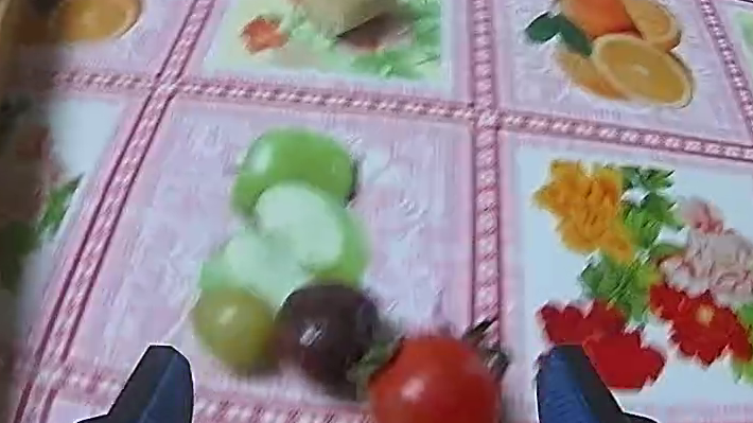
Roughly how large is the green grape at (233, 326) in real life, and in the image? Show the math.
True size ≈ 2.4 cm
Edges: (233, 285), (233, 374)
Apparent size = 374 − 285 = 89 px
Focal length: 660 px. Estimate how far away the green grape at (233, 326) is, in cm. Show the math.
Distance from the camera = focal length × true size ÷ apparent size = 660 × 2.4 ÷ 89 = 17.8 cm
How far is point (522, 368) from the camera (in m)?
0.175
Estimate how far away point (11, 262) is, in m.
0.190
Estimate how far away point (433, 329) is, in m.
0.183
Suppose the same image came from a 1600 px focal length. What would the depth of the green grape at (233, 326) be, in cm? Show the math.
Distance from the camera = focal length × true size ÷ apparent size = 1600 × 2.4 ÷ 89 = 43.1 cm
